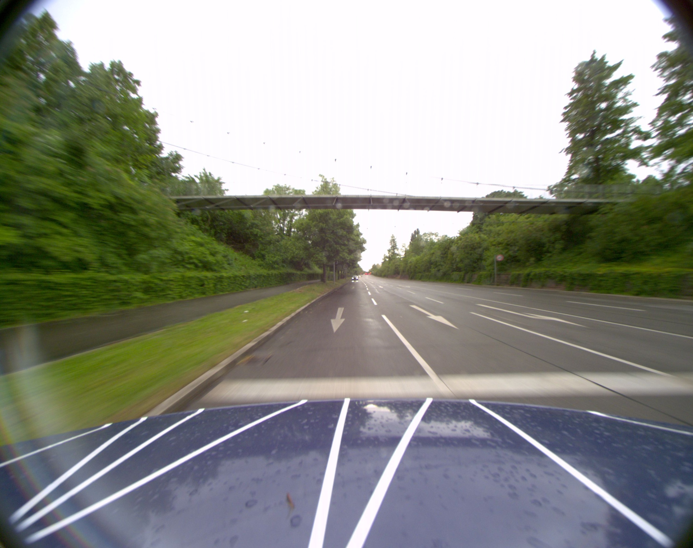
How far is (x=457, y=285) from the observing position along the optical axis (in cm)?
3048

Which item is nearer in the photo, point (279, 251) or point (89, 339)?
point (89, 339)

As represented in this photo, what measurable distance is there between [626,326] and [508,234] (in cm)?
2283

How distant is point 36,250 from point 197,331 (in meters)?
5.89

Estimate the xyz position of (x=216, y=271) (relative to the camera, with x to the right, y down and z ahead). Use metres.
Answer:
(-8.65, -0.33, 16.03)

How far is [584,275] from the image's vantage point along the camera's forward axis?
1516 centimetres

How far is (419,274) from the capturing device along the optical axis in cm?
5040

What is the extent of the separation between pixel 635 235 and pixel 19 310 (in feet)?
85.4

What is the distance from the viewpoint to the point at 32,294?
6.46 m

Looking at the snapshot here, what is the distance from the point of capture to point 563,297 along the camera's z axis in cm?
1464

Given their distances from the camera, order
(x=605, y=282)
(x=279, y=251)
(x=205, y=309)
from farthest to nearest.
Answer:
(x=279, y=251) → (x=605, y=282) → (x=205, y=309)

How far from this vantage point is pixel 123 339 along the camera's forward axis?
567 centimetres

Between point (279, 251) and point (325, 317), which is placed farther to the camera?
point (279, 251)

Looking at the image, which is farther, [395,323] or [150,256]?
[150,256]

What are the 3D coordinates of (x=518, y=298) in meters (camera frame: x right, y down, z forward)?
(10.70, 1.35, 15.31)

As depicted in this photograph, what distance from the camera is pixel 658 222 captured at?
13.9m

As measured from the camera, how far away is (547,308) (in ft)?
35.9

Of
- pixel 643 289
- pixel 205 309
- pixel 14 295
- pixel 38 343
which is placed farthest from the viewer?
pixel 643 289

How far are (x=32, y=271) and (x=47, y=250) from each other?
1.14 meters

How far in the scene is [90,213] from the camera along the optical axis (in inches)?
421

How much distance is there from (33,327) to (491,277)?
29911 millimetres

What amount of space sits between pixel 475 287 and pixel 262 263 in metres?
23.3

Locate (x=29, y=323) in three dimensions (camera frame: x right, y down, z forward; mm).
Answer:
(-8293, 1210, 6336)
